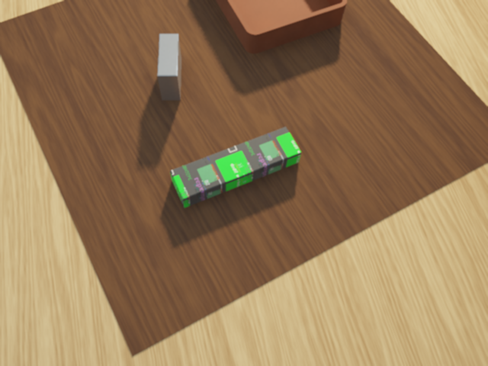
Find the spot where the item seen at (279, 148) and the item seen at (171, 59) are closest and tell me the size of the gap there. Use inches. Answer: 3.4
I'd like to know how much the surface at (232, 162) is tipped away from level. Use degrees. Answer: 0
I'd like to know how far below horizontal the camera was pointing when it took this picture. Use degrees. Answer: 63
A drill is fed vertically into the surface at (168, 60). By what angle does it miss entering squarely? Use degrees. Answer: 0
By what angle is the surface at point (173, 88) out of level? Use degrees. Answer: 90
